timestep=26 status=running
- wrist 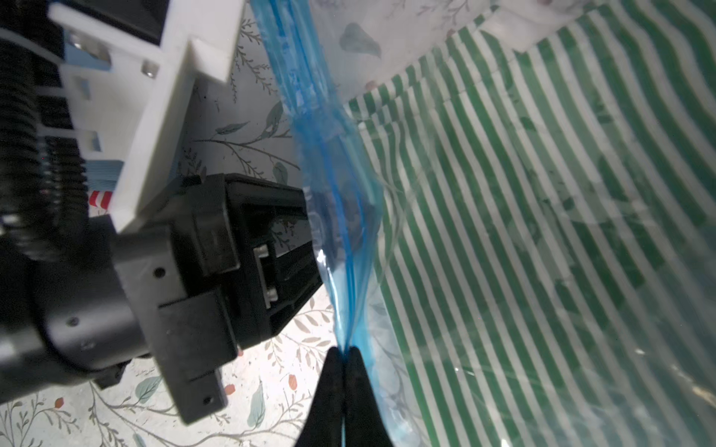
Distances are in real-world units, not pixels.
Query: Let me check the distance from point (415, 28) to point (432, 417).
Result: around 21.4 cm
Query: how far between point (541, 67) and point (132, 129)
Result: around 19.8 cm
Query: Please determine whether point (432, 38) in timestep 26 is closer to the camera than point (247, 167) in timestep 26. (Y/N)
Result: Y
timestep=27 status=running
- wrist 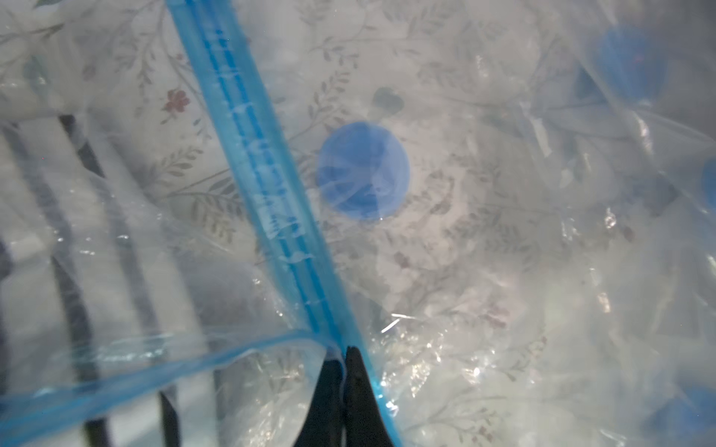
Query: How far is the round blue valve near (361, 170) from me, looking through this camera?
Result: around 15.1 cm
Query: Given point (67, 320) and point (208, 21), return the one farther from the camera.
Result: point (208, 21)
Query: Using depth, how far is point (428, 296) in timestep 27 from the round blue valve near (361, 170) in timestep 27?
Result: around 7.9 cm
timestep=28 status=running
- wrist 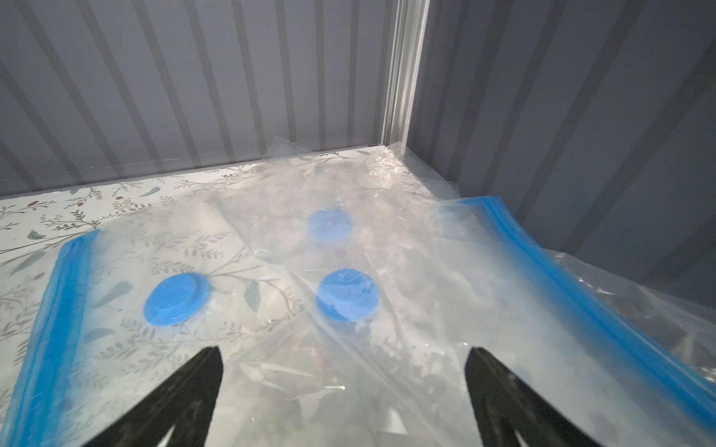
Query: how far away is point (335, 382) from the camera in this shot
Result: around 19.3 cm
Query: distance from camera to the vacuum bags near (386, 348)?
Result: around 21.2 cm
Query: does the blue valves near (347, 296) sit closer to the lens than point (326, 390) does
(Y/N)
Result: N
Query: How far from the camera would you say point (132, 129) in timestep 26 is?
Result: around 9.6 cm
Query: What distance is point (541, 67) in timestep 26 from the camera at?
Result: around 13.7 cm
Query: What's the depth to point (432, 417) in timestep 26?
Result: around 13.6 cm
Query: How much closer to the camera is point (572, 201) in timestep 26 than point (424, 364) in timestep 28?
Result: 7.8 cm
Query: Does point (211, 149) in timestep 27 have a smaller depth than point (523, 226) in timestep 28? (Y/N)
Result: Y
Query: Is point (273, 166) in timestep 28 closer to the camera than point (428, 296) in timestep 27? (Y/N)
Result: N
